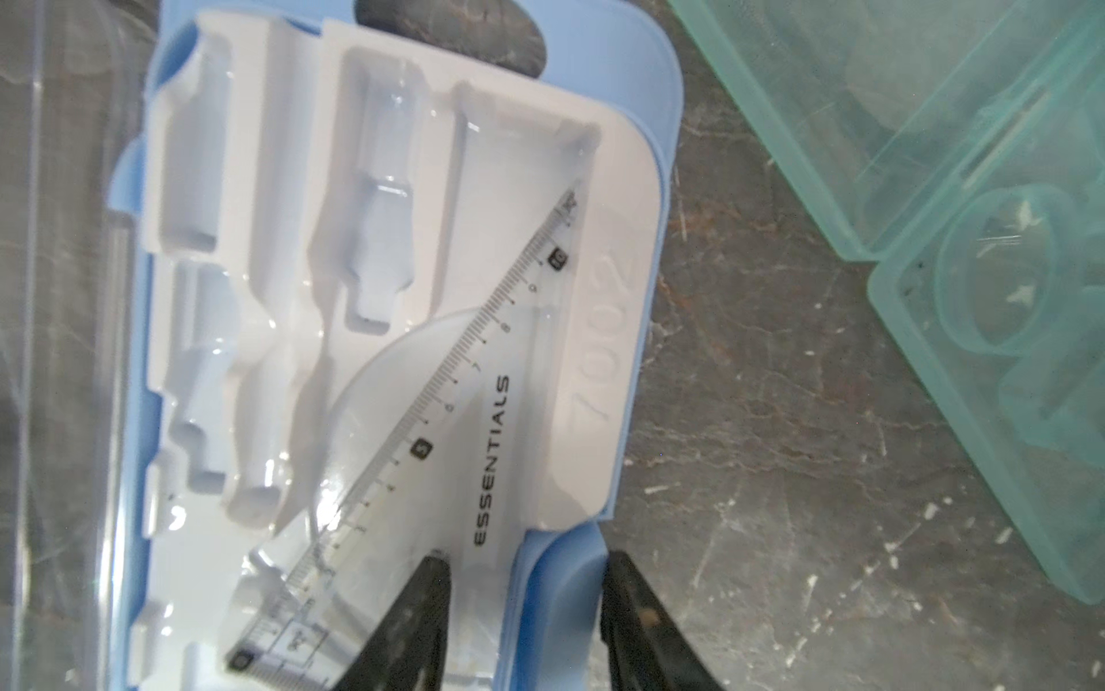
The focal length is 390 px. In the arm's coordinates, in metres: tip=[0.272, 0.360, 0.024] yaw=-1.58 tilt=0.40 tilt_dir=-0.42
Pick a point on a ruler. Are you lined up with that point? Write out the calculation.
Ruler: pixel (281, 653)
Spot straight below the gripper: (534, 567)
Error right in the image ≈ -0.056 m
Error up in the image ≈ -0.011 m
Image right, in the arm's axes = (cos(yaw), sin(yaw)) = (cos(-1.58), sin(-1.58)) = (-0.009, -1.000)
Image up, in the arm's axes = (-sin(yaw), cos(yaw)) = (1.000, -0.009)
Move = error right × image right + error up × image up = -0.056 × (-0.009, -1.000) + (-0.011) × (1.000, -0.009) = (-0.010, 0.056) m
Goal = tip + move = (0.272, 0.360) + (-0.010, 0.056) = (0.262, 0.416) m
Distance to move = √((-0.010)² + 0.056²) = 0.057 m
Lined up (within 0.02 m)? 0.057 ≥ 0.02, so no
